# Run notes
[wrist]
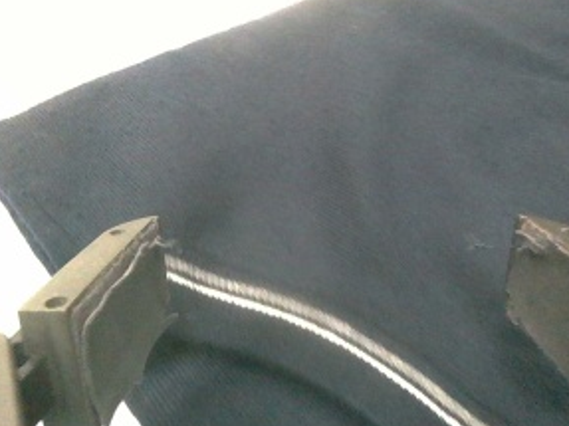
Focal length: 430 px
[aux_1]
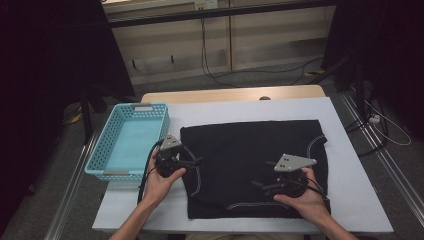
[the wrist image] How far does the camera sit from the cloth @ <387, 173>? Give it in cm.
19.1 centimeters
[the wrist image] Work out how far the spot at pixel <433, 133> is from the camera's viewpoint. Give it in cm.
20.8 centimeters
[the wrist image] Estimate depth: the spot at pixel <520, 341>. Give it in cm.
14.2 centimeters
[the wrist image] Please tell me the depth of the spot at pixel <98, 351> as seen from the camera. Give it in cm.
7.5 centimeters
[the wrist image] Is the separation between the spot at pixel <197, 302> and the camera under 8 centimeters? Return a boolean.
False
